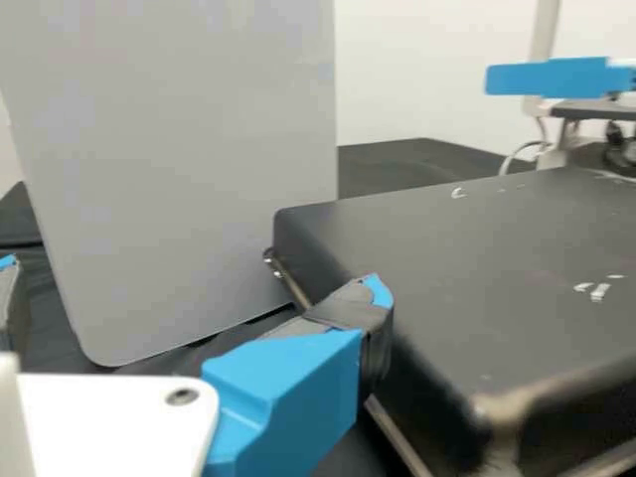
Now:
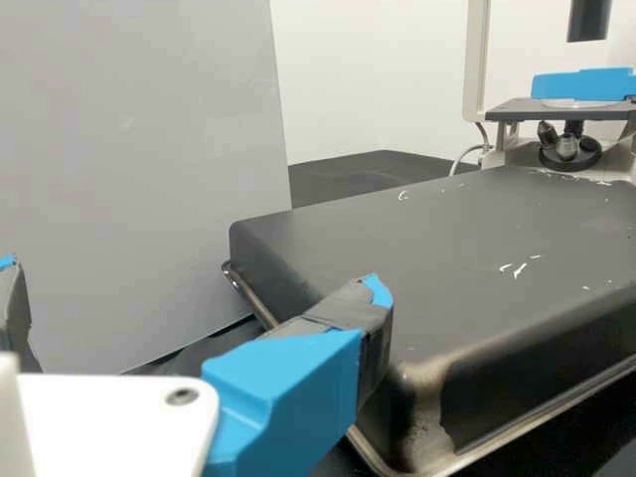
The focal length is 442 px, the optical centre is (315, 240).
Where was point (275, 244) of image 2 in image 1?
[324, 238]
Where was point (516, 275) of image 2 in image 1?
[595, 297]
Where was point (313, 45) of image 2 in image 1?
[360, 23]
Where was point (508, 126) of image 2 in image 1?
[570, 123]
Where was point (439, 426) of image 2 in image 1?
[515, 467]
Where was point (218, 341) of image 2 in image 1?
[253, 327]
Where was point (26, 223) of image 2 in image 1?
[72, 197]
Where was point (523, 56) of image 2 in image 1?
[587, 47]
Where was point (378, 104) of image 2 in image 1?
[422, 90]
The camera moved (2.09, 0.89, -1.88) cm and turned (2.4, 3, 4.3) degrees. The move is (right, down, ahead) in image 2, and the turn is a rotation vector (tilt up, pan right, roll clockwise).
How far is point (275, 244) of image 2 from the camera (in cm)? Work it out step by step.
Match in image 1: (324, 238)
Lens distortion: small
With the camera's turn undone = (324, 238) rotated by (-2.4, -3, -4.3) degrees = (301, 257)
Shift in x = 301 - 275 = 26 px
Pixels from centre = 301 - 315 = -14 px
Depth = (focal length * move right - pixels from centre * move ahead) / shift = (442 * 2.09 - (-14) * (-1.88)) / 26 = (923.78 - 26.32) / 26 = 897.46 / 26 = 34.5 cm
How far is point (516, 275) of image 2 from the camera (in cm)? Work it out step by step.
Match in image 1: (595, 297)
Lens distortion: too large to triangulate
Estimated depth: about 26.8 cm
